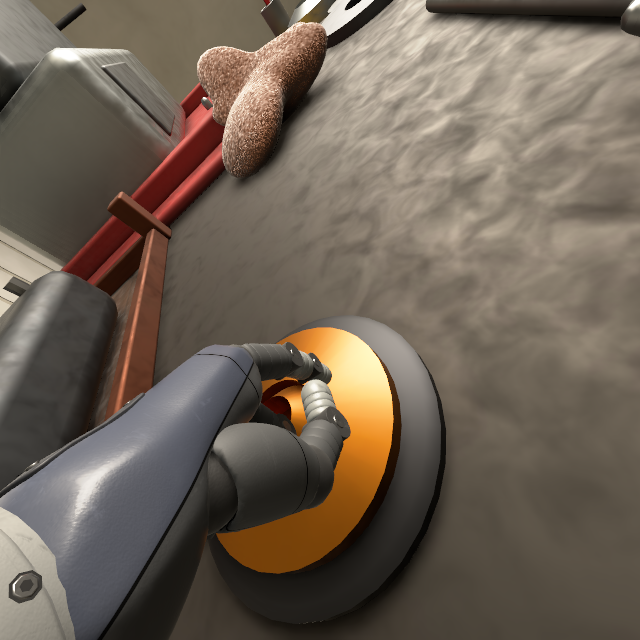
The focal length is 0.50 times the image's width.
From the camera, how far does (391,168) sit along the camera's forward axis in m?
0.535

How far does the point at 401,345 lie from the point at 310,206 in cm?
39.9

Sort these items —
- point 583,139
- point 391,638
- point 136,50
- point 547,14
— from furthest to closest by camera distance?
point 136,50, point 547,14, point 583,139, point 391,638

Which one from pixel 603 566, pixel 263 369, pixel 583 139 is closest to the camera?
pixel 263 369

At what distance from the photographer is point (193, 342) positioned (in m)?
0.626

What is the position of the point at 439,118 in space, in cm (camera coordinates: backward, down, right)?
(-52.8, -31.5, 18.7)

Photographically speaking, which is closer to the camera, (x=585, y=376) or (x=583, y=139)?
(x=585, y=376)

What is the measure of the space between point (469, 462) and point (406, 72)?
75.6cm

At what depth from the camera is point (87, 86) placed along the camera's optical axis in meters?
1.053

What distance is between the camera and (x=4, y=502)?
0.065 metres

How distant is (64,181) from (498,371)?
1.469 meters

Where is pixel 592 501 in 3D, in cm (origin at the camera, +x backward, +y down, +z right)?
(-20.5, 11.0, 16.5)

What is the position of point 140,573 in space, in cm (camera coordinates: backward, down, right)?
(-6.0, 4.5, -3.2)

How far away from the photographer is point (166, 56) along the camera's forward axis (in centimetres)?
315.5

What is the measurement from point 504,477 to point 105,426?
252 millimetres

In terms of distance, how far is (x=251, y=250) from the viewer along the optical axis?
686 mm

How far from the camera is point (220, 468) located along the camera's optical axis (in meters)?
0.089

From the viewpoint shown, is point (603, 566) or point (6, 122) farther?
point (6, 122)

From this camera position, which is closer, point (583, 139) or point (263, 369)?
point (263, 369)

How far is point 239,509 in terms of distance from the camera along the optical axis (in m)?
0.089

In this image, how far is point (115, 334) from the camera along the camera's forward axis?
88.5 cm

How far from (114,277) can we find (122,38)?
126.12 inches

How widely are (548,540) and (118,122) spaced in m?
1.459
